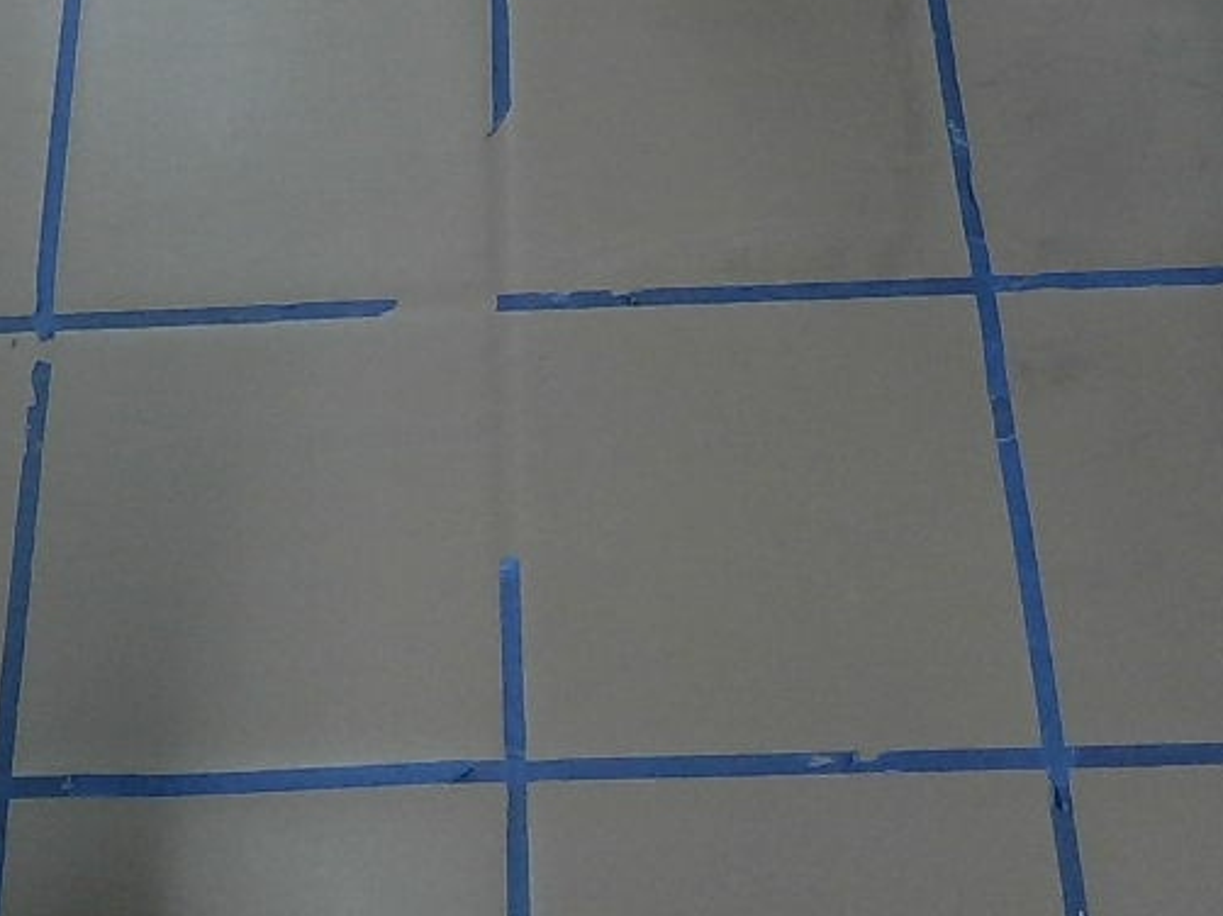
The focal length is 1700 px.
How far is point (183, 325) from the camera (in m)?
0.889
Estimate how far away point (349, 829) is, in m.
0.777
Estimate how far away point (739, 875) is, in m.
0.764
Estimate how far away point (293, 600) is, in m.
0.826
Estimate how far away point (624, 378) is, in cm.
86.4
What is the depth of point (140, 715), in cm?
80.3
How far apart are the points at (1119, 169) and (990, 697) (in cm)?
29.6
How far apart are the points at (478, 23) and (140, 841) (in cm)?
47.1
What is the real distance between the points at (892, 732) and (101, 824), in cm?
36.8
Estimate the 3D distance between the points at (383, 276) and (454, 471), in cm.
11.7
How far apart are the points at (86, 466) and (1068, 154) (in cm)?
53.8
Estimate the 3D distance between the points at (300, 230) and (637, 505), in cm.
23.3
